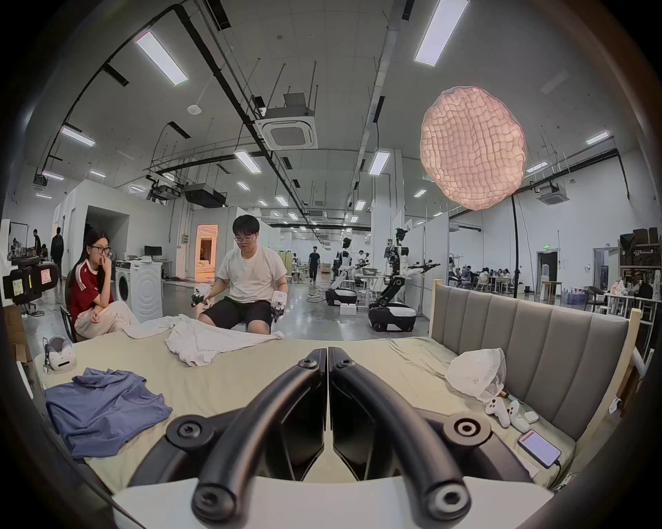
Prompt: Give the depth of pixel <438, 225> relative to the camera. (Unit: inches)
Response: 112.0 in or so.

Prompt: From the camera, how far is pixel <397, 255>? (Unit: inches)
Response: It's about 107.9 in away.

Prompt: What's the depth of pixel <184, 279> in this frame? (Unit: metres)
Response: Depth: 6.161 m.

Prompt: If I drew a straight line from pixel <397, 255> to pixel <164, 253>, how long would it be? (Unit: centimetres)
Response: About 818.1 cm.

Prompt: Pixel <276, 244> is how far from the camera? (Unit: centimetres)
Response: That's 752.2 cm.

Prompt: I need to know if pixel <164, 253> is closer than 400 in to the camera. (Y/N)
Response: Y

